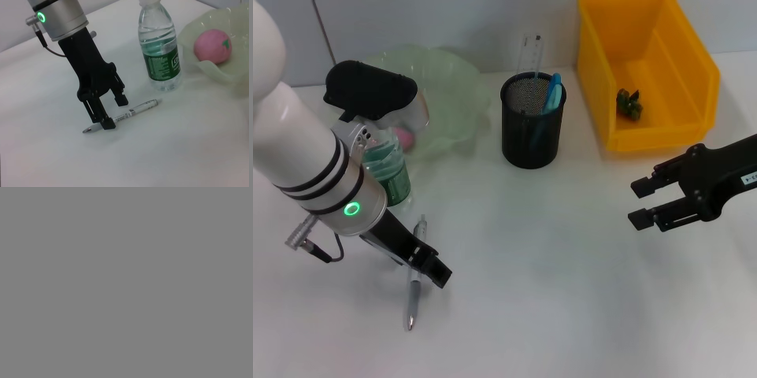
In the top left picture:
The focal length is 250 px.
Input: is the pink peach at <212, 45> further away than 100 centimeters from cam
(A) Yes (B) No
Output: (B) No
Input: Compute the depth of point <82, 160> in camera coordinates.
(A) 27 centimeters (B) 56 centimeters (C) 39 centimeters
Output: (C) 39 centimeters
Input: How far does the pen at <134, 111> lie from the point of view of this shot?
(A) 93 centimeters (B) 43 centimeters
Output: (B) 43 centimeters
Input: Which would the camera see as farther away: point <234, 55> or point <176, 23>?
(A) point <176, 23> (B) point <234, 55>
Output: (A) point <176, 23>
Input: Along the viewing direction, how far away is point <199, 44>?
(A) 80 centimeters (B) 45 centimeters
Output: (B) 45 centimeters
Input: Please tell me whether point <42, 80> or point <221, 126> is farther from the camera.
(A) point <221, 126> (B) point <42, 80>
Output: (B) point <42, 80>
